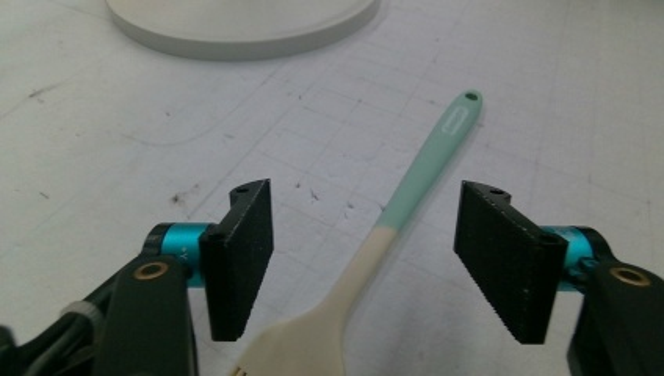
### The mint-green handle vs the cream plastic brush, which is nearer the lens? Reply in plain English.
The cream plastic brush is closer to the camera.

